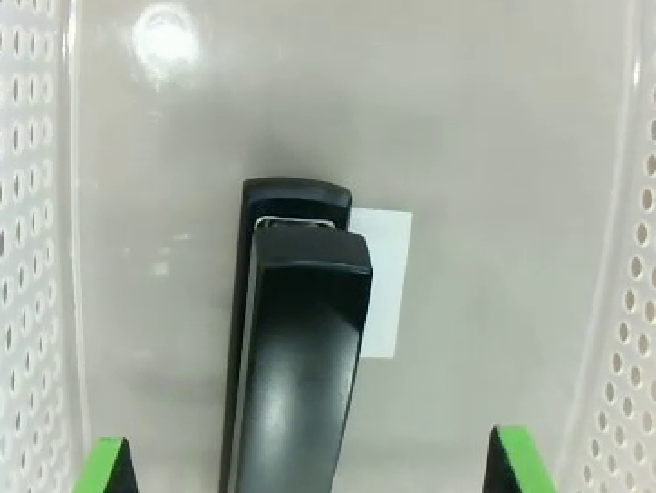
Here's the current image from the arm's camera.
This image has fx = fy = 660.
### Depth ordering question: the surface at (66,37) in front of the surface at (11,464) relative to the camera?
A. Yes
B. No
B. No

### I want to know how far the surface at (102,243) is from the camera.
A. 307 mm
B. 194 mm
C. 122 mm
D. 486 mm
B. 194 mm

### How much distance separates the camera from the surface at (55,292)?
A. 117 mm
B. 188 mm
B. 188 mm

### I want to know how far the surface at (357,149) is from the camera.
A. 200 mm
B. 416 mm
A. 200 mm

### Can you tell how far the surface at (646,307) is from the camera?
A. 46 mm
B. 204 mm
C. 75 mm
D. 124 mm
B. 204 mm

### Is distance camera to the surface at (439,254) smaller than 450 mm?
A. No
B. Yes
B. Yes

